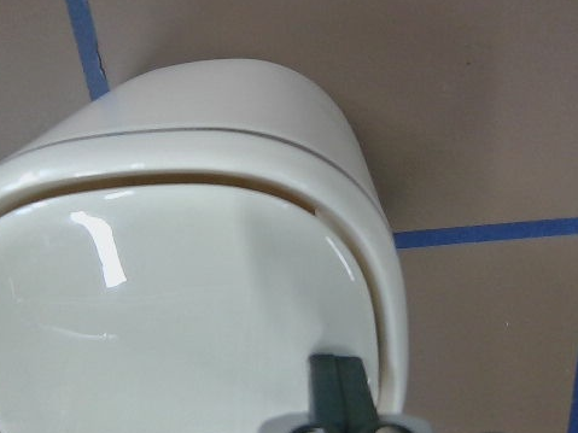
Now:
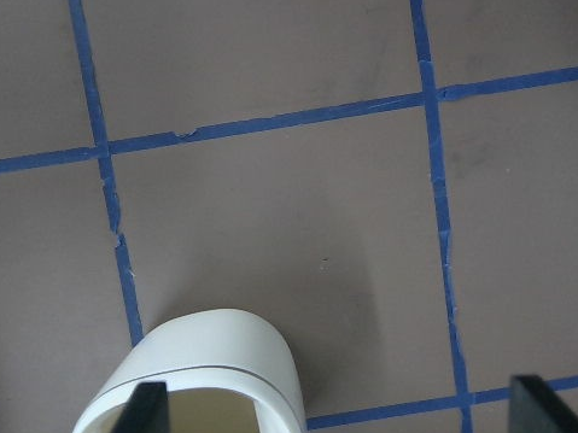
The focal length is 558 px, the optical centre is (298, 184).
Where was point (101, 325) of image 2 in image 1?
[43, 76]
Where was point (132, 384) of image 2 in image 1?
[52, 149]
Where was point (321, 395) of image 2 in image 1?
[392, 203]
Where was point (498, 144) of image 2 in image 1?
out of view
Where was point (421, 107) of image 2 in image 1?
out of view
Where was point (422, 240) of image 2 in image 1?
out of view
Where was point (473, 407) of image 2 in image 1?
out of view
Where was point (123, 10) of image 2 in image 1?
out of view
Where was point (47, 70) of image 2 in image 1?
out of view
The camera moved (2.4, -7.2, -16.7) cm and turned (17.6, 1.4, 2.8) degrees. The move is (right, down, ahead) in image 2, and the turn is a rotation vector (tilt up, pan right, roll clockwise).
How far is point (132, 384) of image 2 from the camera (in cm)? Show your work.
In image 1: (52, 149)
Lens distortion: small
Corrected for the turn = (52, 149) rotated by (-17.6, -1.4, -2.8) degrees = (30, 337)
Parallax in x = 30 - 132 = -102 px
Pixels from centre = 30 - 298 = -268 px
Depth = (focal length × move right - pixels from centre × move ahead) / parallax = (558 × 2.4 - (-268) × (-16.7)) / (-102) = (1339.2 - 4475.6) / (-102) = -3136.4 / (-102) = 30.7 cm
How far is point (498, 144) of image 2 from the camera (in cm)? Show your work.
In image 1: out of view, so can't triangulate
Estimated depth ≈ 41.5 cm
